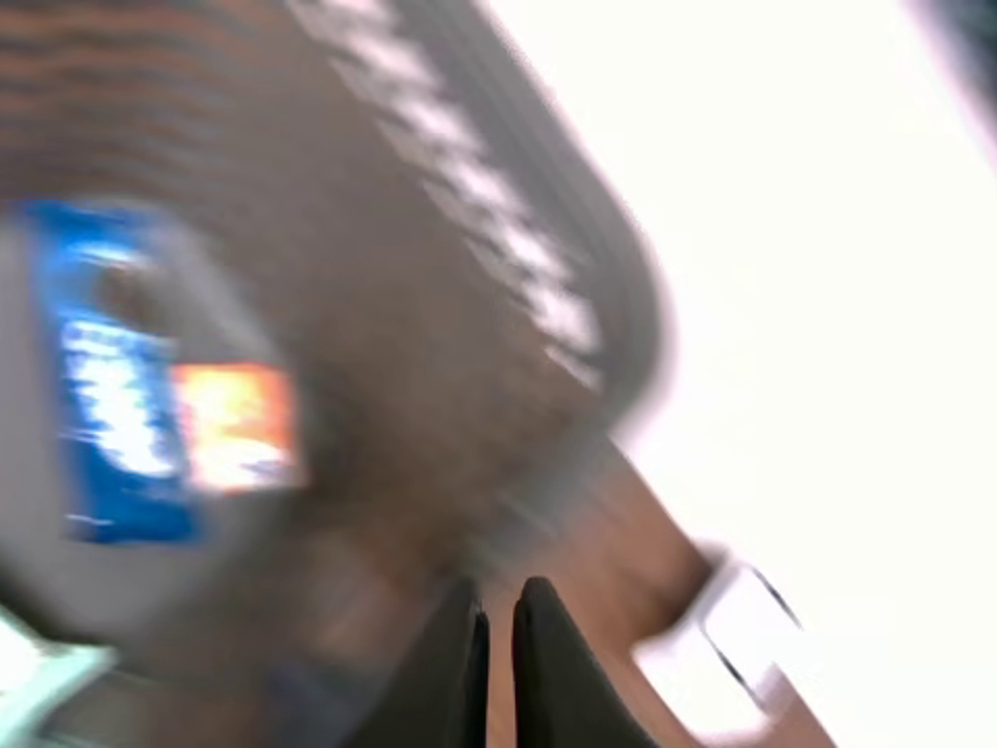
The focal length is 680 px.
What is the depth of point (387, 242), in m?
0.361
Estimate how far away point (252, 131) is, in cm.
37.8
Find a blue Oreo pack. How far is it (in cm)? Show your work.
Position in the image: (96, 269)
Endpoints: (89, 207), (137, 540)
Size in the image = √((137 - 89)² + (540 - 207)²) = 336 px
Physical size ≈ 18.8 cm
Depth = focal length × physical size / size in the image = 680 × 18.8 / 336 = 38.0 cm
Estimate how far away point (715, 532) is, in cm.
65.3
